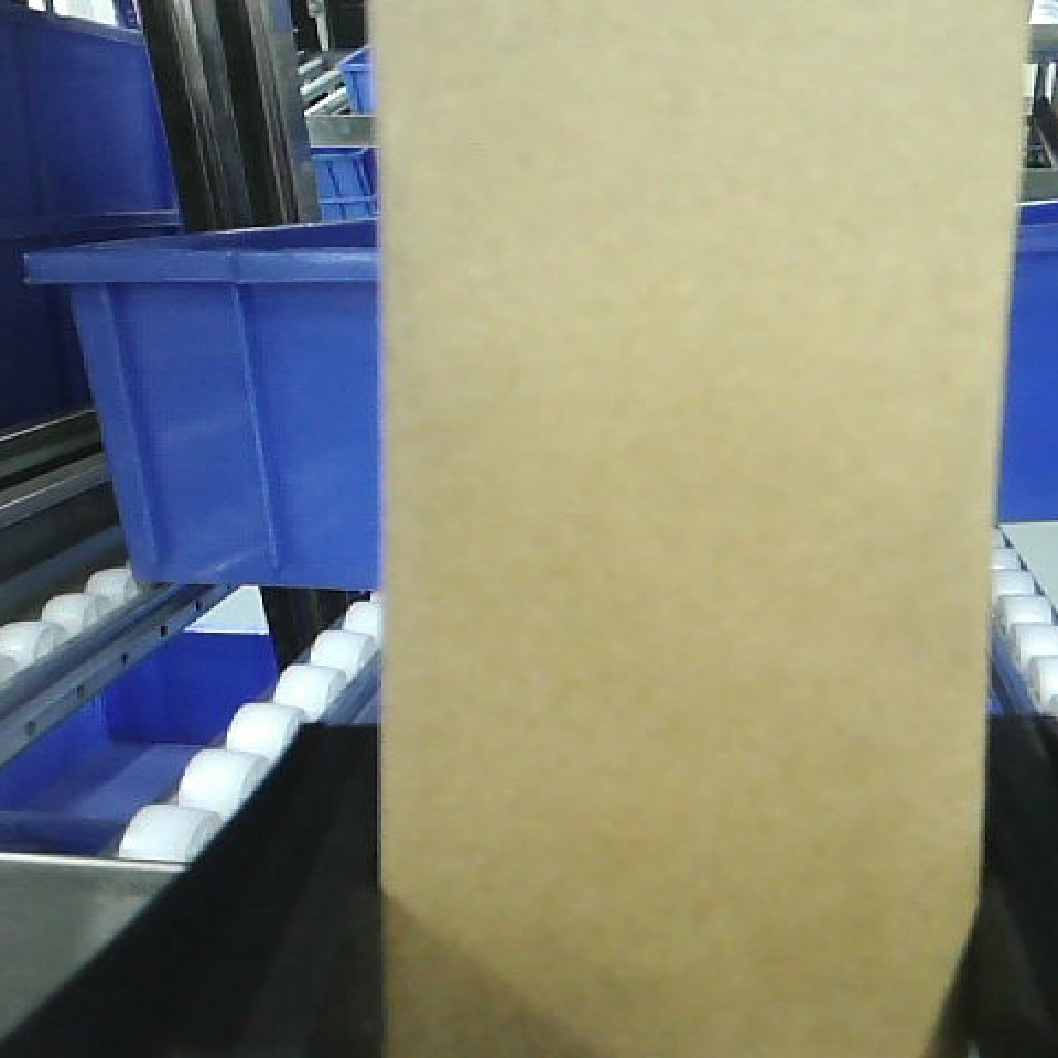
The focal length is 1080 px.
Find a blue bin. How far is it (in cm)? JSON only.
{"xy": [223, 400], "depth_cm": 53.7}
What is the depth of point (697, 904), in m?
0.09
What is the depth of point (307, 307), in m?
0.52
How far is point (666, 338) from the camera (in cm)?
8.0
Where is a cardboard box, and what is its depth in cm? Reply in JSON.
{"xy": [677, 441], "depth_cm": 8.0}
